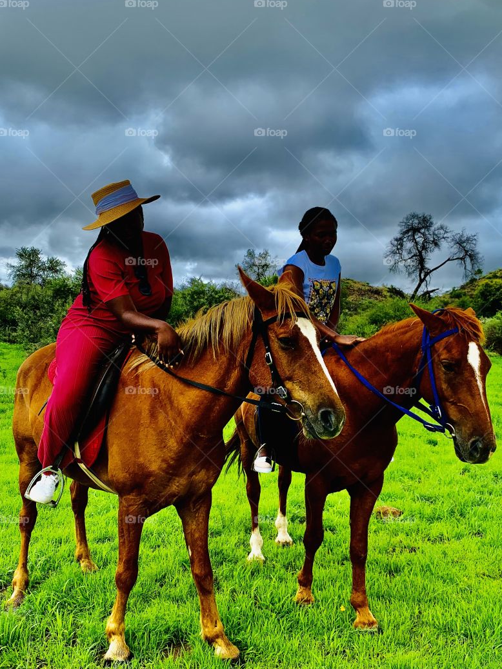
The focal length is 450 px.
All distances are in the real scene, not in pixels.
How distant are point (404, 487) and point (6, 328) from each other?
2463 centimetres

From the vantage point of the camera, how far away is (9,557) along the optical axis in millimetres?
5153

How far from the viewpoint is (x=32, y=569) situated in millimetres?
4919

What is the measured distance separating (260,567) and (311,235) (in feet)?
12.8

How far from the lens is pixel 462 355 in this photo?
11.7 ft

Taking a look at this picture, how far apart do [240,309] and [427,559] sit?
409cm

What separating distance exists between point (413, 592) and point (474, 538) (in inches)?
74.6

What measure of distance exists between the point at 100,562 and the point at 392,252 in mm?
41502

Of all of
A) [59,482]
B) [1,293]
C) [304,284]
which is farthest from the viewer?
[1,293]

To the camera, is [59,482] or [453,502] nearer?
[59,482]

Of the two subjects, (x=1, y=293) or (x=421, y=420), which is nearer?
(x=421, y=420)

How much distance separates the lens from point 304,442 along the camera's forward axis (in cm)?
430

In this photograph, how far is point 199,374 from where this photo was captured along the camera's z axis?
3372 millimetres

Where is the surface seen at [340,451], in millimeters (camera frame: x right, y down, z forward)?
(829, 1091, 4110)

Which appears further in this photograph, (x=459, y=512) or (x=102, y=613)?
(x=459, y=512)

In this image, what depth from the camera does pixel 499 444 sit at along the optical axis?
1003 cm

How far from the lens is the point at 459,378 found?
3.58m

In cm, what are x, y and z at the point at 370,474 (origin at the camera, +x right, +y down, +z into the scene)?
(111, 130, 411)

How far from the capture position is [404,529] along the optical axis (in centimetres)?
624

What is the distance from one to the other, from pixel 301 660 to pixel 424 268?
41.7 m

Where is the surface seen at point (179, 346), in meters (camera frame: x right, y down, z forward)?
(-0.54, 0.10, 3.42)

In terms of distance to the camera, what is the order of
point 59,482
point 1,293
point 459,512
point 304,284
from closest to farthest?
point 59,482, point 304,284, point 459,512, point 1,293

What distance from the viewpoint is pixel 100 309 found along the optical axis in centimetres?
402
